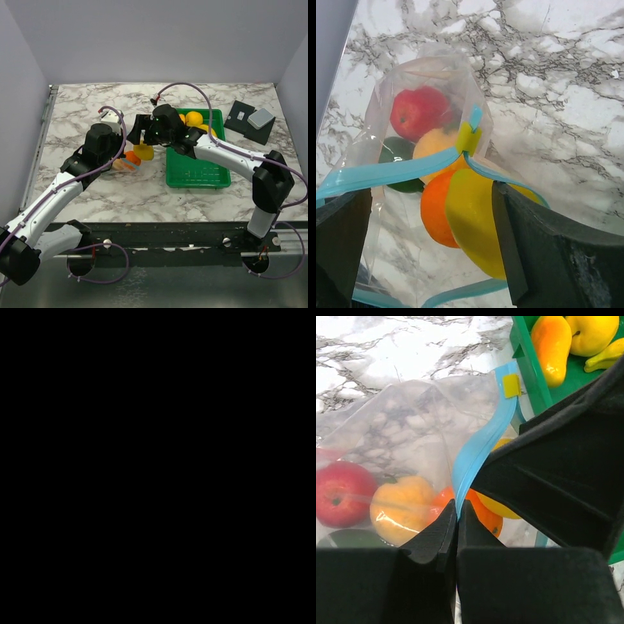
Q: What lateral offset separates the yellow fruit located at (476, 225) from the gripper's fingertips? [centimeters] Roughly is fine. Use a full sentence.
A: For the fingers to line up with the yellow fruit located at (476, 225), the hand should shift 3cm to the right.
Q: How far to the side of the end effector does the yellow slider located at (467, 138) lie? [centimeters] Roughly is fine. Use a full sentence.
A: The TCP must translate sideways to align with the yellow slider located at (467, 138), by 2cm to the right.
